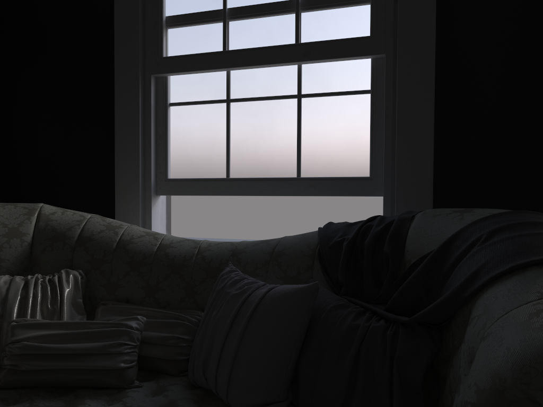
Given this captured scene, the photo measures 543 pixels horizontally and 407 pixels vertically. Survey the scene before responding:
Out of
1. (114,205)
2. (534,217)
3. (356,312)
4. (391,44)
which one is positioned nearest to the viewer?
(534,217)

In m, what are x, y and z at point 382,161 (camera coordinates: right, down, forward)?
(0.58, -0.27, 2.45)

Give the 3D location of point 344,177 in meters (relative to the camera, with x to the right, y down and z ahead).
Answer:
(0.39, -0.19, 2.52)

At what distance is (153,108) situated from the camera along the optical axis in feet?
9.30

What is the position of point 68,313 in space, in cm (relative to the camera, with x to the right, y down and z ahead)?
(-88, 44, 204)

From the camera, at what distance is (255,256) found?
2080 millimetres

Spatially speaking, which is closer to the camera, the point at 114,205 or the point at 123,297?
the point at 123,297

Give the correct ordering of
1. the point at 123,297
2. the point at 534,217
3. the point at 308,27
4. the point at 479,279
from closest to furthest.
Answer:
the point at 479,279
the point at 534,217
the point at 123,297
the point at 308,27

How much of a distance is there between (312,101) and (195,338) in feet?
4.71

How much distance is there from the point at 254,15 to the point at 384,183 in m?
1.18

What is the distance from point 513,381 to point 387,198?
162 cm

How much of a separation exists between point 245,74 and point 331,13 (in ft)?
1.90

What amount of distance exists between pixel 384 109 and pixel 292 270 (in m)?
1.04

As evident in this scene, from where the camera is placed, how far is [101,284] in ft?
7.28

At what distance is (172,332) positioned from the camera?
1.93 metres

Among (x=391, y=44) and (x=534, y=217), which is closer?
(x=534, y=217)

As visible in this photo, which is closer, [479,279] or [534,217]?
[479,279]

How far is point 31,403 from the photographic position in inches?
63.7

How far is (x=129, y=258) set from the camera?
2226 mm

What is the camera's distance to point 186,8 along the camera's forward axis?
275 cm

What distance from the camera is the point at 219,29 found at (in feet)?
8.82

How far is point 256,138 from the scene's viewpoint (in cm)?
269

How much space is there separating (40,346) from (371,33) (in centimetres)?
207
